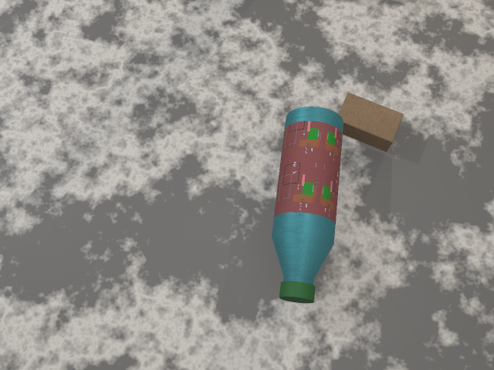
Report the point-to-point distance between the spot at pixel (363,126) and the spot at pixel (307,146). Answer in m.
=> 0.076 m
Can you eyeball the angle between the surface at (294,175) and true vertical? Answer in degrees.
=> 58 degrees
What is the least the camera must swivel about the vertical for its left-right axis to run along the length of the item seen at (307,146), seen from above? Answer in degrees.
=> 82 degrees
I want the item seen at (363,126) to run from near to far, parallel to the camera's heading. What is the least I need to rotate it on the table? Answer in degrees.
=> 66 degrees
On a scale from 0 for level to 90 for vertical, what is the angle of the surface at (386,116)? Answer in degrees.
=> 0 degrees
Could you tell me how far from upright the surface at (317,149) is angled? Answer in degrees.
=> 83 degrees
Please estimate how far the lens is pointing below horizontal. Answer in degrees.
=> 70 degrees
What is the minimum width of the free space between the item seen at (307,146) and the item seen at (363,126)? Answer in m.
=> 0.004 m
